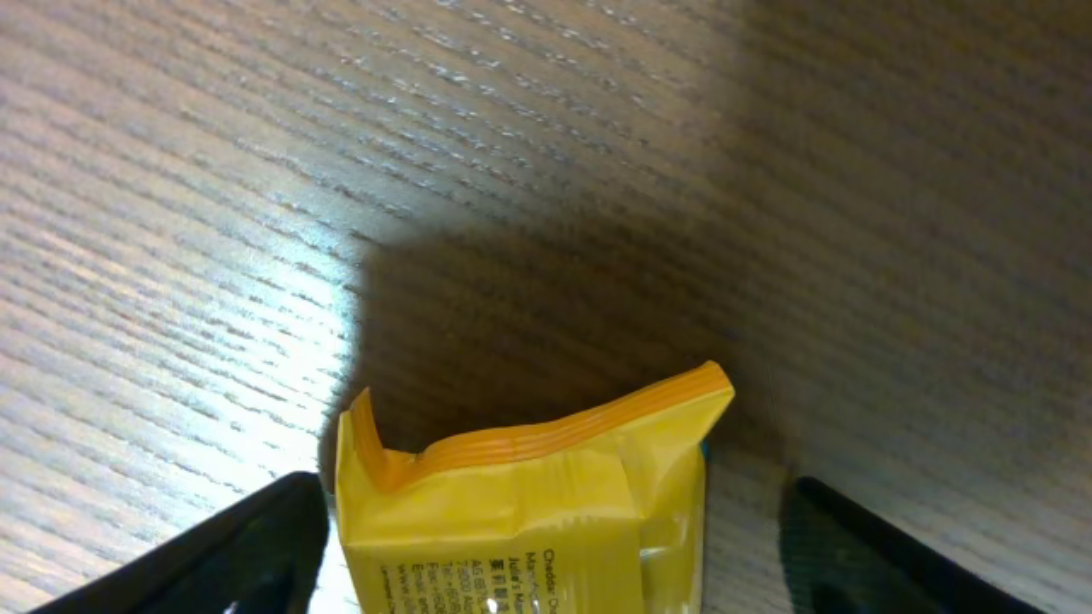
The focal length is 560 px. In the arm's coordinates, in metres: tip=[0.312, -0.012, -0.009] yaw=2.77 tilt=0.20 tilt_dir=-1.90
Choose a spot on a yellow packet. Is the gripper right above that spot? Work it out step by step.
Yellow packet: at (536, 519)
Going straight down, the gripper lands at: (544, 502)
Offset right in the image ~ -0.001 m
Offset up in the image ~ 0.011 m (measured in the arm's xy plane; from this camera angle, the point appears below the landing spot)
Image right, in the arm's axes = (cos(yaw), sin(yaw)) = (cos(2.77), sin(2.77)) = (-0.932, 0.363)
Image up, in the arm's axes = (-sin(yaw), cos(yaw)) = (-0.363, -0.932)
Move = offset right * image right + offset up * image up = -0.001 * (-0.932, 0.363) + 0.011 * (-0.363, -0.932) = (-0.003, -0.011) m
Goal = tip + move = (0.312, -0.012) + (-0.003, -0.011) = (0.309, -0.023) m
Distance to move = sqrt((-0.003)**2 + (-0.011)**2) = 0.011 m
Lined up (within 0.02 m)? 0.011 < 0.02, so yes
